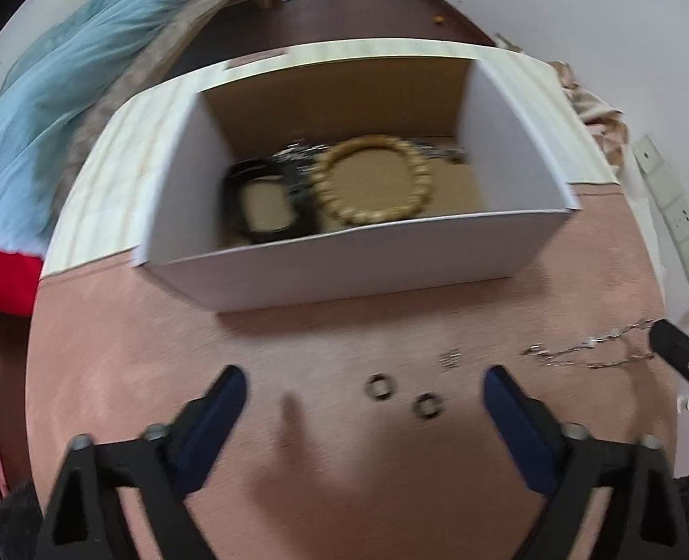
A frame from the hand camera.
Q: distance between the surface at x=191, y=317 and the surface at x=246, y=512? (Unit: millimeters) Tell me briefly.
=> distance from the surface at x=191, y=317 to the surface at x=246, y=512 is roughly 118mm
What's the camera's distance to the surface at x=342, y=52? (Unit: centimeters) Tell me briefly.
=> From the lens, the surface at x=342, y=52 is about 26.6cm away.
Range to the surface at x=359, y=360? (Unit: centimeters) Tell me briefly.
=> Along the camera's viewing axis, the surface at x=359, y=360 is 15.3cm out.
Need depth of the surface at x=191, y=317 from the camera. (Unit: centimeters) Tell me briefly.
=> The distance between the lens and the surface at x=191, y=317 is 16.9cm.
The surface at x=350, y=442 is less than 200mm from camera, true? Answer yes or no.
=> yes
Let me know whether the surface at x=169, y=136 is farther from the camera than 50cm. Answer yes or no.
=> no
